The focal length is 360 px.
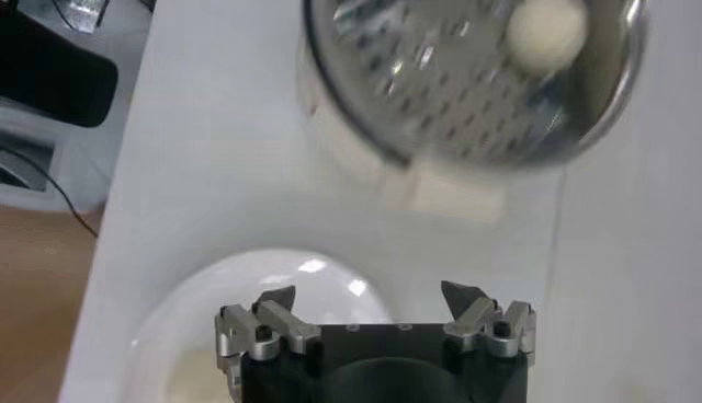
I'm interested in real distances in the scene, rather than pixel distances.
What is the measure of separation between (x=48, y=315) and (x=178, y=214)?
977 mm

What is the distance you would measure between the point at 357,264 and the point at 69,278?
1.036 metres

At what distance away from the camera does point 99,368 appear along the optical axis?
388 mm

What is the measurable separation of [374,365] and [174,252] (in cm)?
35.1

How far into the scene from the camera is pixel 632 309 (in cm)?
56.4

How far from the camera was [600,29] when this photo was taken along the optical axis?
329 mm

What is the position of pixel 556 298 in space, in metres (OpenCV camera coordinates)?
(0.302, 0.139, 0.541)

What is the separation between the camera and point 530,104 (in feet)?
1.169

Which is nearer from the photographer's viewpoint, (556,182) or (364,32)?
(364,32)

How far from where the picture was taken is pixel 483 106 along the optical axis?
1.134 ft

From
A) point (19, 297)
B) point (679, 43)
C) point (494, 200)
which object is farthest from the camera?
point (19, 297)

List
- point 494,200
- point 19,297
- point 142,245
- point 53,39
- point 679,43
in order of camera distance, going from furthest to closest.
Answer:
point 19,297, point 53,39, point 679,43, point 142,245, point 494,200

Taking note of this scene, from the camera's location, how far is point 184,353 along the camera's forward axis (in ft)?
1.322

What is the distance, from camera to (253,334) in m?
0.147

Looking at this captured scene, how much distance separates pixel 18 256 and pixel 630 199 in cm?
148.2

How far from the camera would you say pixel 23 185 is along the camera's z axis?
2.680ft

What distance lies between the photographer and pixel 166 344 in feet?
1.293

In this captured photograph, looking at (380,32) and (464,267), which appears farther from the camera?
(464,267)

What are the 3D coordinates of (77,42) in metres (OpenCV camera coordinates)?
(-0.650, -0.383, 0.844)

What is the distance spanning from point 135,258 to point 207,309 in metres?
0.097

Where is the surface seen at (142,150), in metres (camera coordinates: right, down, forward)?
(-0.241, -0.062, 0.408)

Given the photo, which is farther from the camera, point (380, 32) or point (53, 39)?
point (53, 39)

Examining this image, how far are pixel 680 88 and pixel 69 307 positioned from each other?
60.68 inches
